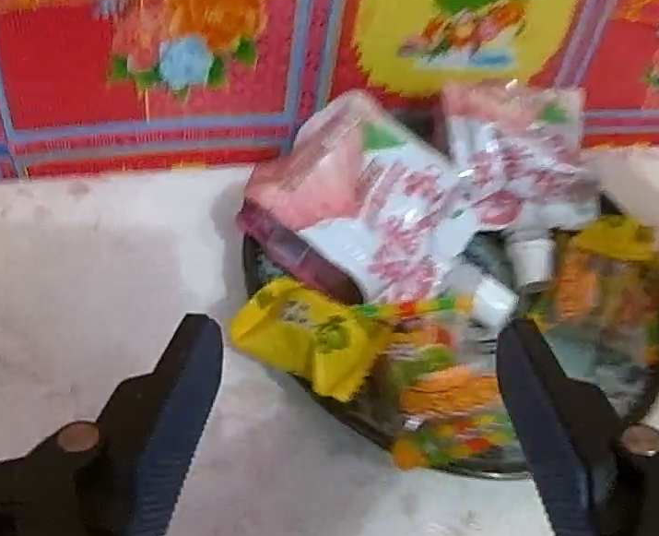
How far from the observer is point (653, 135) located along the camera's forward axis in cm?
33.4

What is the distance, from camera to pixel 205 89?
0.766 feet

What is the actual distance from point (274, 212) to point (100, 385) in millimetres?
82

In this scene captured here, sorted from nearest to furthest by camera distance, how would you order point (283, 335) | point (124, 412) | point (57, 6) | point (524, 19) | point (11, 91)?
point (124, 412) → point (283, 335) → point (57, 6) → point (11, 91) → point (524, 19)

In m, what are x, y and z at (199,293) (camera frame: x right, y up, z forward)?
(-0.048, -0.010, 0.204)

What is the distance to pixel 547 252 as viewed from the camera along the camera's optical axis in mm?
210

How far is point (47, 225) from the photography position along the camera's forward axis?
21.1cm

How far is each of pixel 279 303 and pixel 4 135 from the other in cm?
16.0

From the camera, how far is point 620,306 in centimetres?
19.2

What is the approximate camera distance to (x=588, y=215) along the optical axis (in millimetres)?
217

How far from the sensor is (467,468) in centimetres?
15.4

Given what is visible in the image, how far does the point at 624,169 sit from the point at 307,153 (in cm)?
20.4

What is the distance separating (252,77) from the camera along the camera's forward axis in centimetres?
23.3

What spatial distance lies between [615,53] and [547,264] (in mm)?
152

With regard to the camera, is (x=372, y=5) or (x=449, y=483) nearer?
(x=449, y=483)

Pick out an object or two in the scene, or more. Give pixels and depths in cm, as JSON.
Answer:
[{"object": "pale tabletop", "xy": [11, 290], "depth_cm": 19.0}]

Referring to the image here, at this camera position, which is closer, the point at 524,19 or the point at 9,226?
the point at 9,226

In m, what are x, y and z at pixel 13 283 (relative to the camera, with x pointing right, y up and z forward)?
(-0.120, -0.010, 0.192)
